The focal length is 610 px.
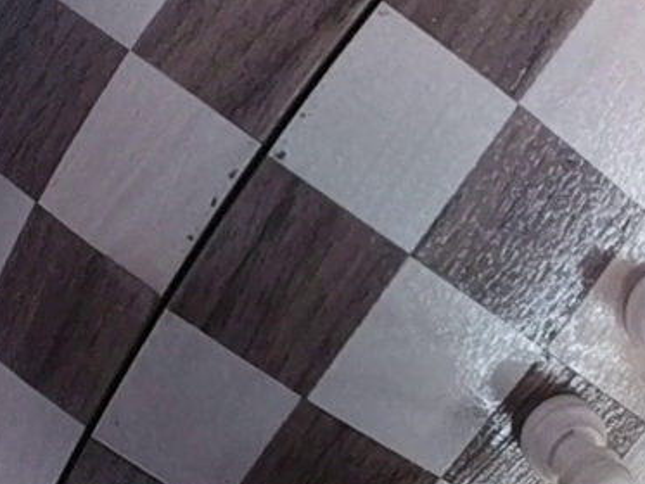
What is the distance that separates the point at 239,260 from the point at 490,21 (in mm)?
56

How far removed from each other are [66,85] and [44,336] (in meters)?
0.04

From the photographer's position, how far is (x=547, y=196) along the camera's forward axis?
0.10 meters

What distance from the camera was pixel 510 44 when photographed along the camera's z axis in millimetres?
93

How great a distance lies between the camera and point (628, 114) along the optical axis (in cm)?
9.4

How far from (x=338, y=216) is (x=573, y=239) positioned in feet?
0.13

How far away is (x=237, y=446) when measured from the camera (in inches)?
4.15

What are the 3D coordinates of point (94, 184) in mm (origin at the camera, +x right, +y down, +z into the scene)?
(-39, -10, 99)

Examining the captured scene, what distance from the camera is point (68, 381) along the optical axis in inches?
4.12

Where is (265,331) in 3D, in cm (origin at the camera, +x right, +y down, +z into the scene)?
(-1.0, 1.5, 10.2)

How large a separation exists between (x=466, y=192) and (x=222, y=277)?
0.139 feet

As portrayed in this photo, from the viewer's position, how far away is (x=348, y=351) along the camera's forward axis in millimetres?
102

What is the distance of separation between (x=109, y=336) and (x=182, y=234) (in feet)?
0.07

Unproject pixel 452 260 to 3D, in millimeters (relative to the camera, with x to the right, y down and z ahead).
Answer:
(21, 3, 99)

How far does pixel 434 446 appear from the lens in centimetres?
10.4

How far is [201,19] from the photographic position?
0.310 ft

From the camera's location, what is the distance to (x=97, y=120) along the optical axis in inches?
3.84

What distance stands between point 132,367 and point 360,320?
4.1 centimetres
